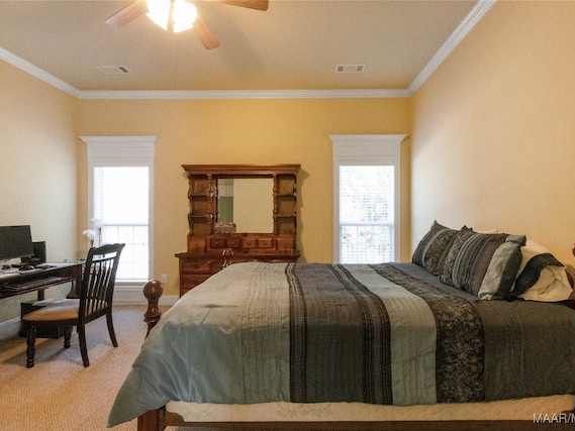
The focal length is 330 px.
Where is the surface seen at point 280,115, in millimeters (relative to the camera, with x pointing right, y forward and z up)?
(-106, 4624, 1409)

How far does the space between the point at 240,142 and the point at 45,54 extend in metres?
2.39

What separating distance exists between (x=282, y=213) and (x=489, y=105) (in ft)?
8.67

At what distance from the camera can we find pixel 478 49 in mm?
2924

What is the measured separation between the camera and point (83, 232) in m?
4.41

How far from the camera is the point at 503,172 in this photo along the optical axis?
2.57 metres

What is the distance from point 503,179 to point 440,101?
151cm

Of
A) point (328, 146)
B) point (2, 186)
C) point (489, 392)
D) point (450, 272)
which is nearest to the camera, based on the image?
point (489, 392)

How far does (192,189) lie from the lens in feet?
14.9

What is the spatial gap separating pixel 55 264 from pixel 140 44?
8.12 feet

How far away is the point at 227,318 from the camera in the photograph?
154 centimetres

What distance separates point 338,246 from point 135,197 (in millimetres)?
2967

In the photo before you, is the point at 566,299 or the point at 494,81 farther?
the point at 494,81

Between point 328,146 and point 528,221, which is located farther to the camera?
point 328,146

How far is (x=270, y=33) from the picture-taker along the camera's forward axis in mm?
3168

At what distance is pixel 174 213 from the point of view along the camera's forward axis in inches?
182

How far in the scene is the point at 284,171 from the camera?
4.40 meters

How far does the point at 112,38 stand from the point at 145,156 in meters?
1.68

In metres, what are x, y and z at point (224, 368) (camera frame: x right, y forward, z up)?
(-0.29, 1.50, -0.70)

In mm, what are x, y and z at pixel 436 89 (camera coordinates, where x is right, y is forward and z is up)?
(1686, 3812, 1439)

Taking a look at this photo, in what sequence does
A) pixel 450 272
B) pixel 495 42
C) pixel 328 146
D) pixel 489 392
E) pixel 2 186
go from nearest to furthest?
1. pixel 489 392
2. pixel 450 272
3. pixel 495 42
4. pixel 2 186
5. pixel 328 146

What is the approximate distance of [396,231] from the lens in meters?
4.65
